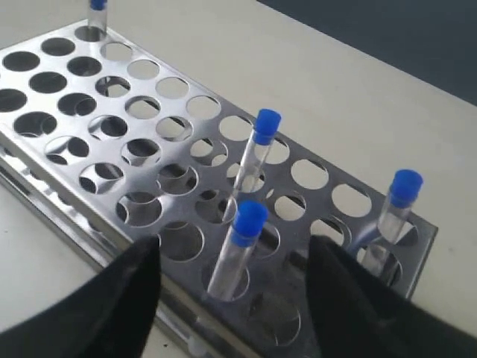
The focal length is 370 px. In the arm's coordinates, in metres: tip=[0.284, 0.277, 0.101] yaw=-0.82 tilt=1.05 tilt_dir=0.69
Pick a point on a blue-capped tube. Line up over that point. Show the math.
Blue-capped tube: pixel (252, 214)
Where the gripper would land: (222, 301)
Offset right in the picture ≈ 0.007 m
Offset up in the picture ≈ 0.024 m
Picture right, in the arm's axes = (cos(yaw), sin(yaw)) = (cos(-0.82), sin(-0.82)) = (0.682, -0.731)
Picture up, in the arm's axes = (-sin(yaw), cos(yaw)) = (0.731, 0.682)
Move = offset right · picture right + offset up · picture up = 0.007 · (0.682, -0.731) + 0.024 · (0.731, 0.682) = (0.022, 0.011) m
Goal = tip + move = (0.284, 0.277) + (0.022, 0.011) = (0.306, 0.288) m
Length of the move = √(0.022² + 0.011²) = 0.025 m
Lined up before moving (within 0.02 m)? 0.025 ≥ 0.02, so no
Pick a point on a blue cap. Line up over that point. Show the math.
Blue cap: pixel (267, 123)
Where the gripper would land: (222, 301)
Offset right in the picture ≈ 0.016 m
Offset up in the picture ≈ 0.078 m
Picture right, in the arm's axes = (cos(yaw), sin(yaw)) = (cos(-0.82), sin(-0.82)) = (0.682, -0.731)
Picture up, in the arm's axes = (-sin(yaw), cos(yaw)) = (0.731, 0.682)
Move = offset right · picture right + offset up · picture up = 0.016 · (0.682, -0.731) + 0.078 · (0.731, 0.682) = (0.068, 0.042) m
Goal = tip + move = (0.284, 0.277) + (0.068, 0.042) = (0.352, 0.319) m
Length of the move = √(0.068² + 0.042²) = 0.080 m
Lined up before moving (within 0.02 m)? 0.080 ≥ 0.02, so no
